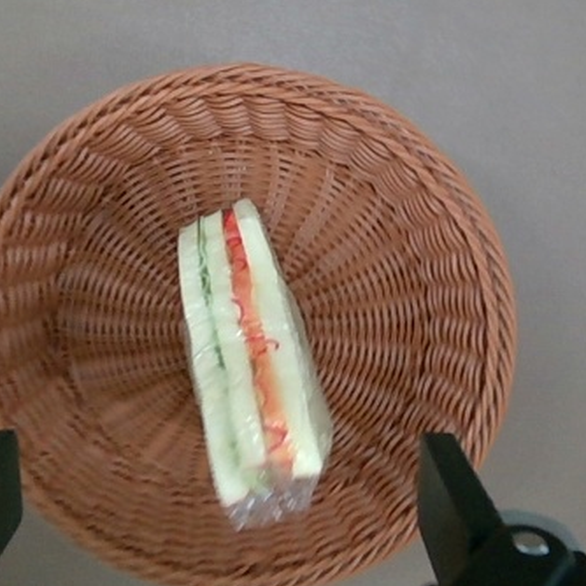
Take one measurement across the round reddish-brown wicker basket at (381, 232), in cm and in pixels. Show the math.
True span ≈ 28.8 cm
Opposite edges: (60, 526), (413, 129)
Apparent span = √((413 − 60)² + (526 − 129)²) = 531 px
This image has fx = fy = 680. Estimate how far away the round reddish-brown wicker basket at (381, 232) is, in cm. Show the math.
Distance = focal length × true span ÷ apparent span = 680 × 28.8 ÷ 531 = 36.9 cm
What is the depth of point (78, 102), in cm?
39.1
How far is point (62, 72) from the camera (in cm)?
38.8
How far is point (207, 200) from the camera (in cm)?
38.6
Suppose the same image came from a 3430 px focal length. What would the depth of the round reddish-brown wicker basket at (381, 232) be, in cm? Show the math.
Distance = focal length × true span ÷ apparent span = 3430 × 28.8 ÷ 531 = 186.0 cm
